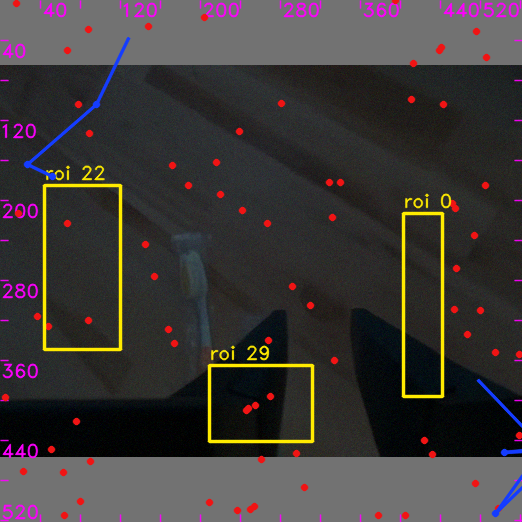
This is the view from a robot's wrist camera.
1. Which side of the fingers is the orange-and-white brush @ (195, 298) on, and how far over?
left by 80 millimetres
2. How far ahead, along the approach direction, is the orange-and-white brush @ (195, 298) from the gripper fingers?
about 135 millimetres
